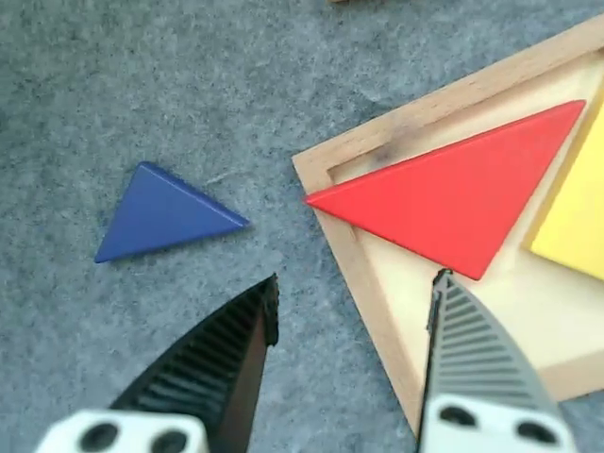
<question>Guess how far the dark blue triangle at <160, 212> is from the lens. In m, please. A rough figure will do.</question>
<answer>0.16 m</answer>
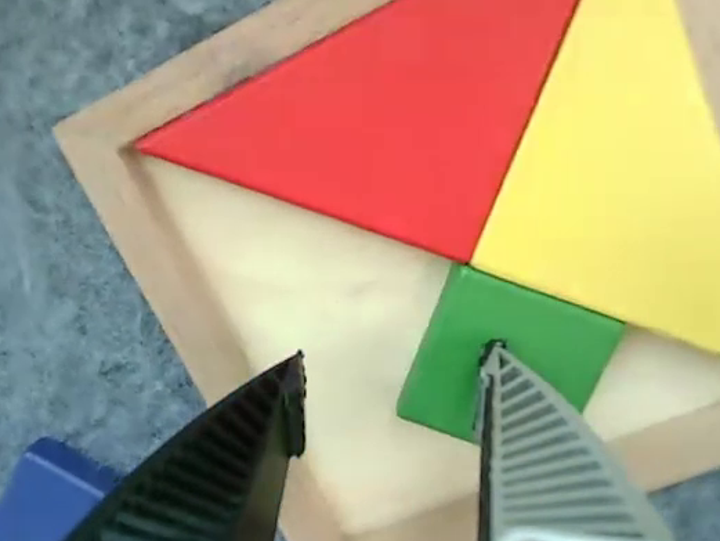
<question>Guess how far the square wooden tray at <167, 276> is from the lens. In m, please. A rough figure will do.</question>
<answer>0.13 m</answer>
